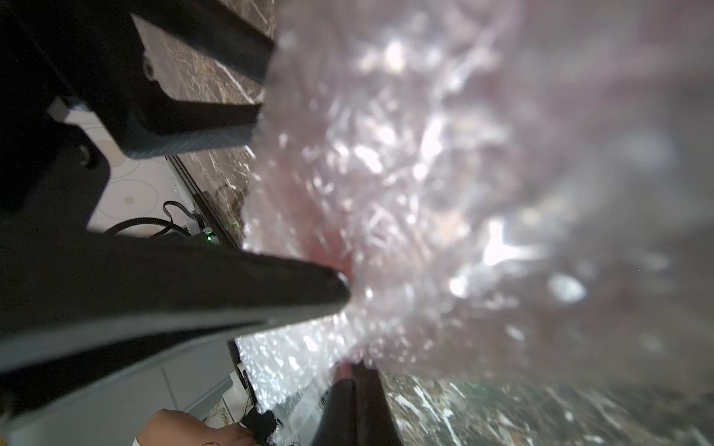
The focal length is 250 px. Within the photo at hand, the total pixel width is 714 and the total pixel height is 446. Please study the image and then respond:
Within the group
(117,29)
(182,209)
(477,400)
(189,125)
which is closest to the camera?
(117,29)

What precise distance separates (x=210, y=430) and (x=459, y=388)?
0.956 m

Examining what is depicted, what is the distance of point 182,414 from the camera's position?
2.713 ft

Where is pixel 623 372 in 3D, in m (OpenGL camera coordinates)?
(0.073, -0.039, -0.068)

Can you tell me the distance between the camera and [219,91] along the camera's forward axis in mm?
210

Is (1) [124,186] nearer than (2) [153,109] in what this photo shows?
No

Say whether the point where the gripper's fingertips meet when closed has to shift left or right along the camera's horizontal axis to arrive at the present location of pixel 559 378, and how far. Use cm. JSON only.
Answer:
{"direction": "right", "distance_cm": 6.5}

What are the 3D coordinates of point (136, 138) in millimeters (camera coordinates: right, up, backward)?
(-74, 26, -85)

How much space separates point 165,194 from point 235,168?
49.2 cm

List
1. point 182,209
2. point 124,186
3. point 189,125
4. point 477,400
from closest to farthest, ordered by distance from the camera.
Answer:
point 189,125 < point 477,400 < point 182,209 < point 124,186

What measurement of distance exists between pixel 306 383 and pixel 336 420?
0.054 metres

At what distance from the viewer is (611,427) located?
0.249 ft

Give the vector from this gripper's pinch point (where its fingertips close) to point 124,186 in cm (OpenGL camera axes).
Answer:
(-49.8, 12.2, -44.2)

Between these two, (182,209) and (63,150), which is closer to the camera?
(63,150)

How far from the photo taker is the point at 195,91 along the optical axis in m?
0.254

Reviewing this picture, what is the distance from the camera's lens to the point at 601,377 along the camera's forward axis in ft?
0.239

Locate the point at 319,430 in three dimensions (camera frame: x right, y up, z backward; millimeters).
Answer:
(-9, -48, -61)

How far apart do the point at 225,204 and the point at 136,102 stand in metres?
0.266

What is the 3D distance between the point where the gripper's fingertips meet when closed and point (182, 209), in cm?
46.0

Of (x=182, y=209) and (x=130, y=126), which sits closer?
(x=130, y=126)

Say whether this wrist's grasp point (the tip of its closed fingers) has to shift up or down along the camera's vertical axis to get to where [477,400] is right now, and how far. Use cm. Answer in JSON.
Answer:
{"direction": "down", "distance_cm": 2.5}

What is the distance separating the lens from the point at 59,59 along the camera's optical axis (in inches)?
2.58

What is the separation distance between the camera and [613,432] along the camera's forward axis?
0.076 meters

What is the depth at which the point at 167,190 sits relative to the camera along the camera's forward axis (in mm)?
599

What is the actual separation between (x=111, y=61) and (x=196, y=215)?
1.358 ft

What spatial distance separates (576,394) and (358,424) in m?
0.072

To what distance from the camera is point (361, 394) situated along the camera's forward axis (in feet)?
0.235
